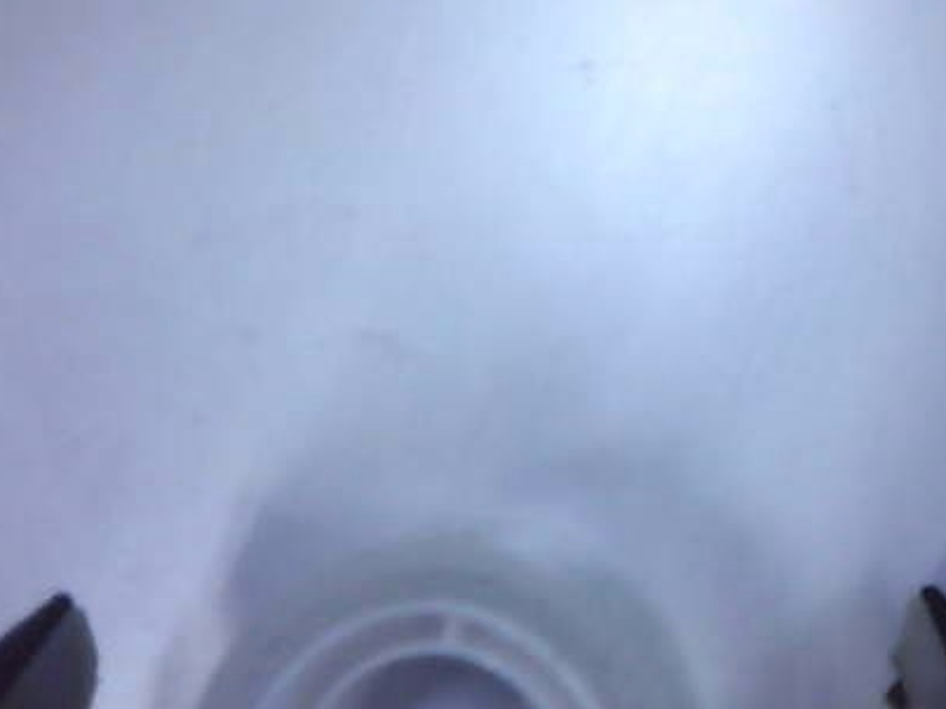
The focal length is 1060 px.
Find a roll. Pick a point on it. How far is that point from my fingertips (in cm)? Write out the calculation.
Where the fingertips would meet: at (500, 616), depth ~ 9.6 cm
Roll: at (451, 674), depth ~ 10.6 cm
Ahead = object depth - fingertip depth = 10.6 - 9.6 = 1.0 cm
Right of the fingertips ~ -0.6 cm
Down from the fingertips ~ 1.0 cm
Total distance = sqrt(ahead**2 + right**2 + down**2) = sqrt(1.0**2 + (-0.6)**2 + 1.0**2) = 1.5 cm
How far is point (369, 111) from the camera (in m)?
0.118
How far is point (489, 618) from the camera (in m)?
0.106
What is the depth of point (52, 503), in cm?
11.6
